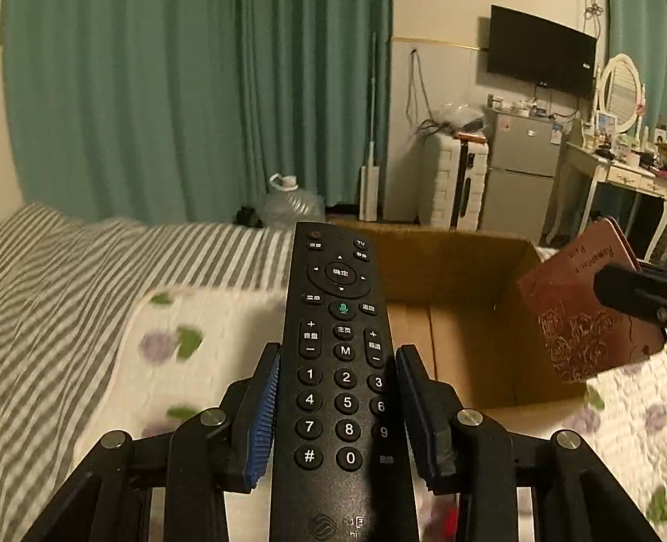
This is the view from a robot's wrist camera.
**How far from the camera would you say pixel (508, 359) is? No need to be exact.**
0.3 m

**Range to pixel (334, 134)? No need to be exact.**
2.0 m

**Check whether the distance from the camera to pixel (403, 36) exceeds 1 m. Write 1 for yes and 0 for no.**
1

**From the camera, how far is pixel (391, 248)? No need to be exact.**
0.3 m

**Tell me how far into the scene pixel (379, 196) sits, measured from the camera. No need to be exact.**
2.2 m

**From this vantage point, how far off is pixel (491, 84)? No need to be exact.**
1.6 m

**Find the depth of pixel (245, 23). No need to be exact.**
1.6 m

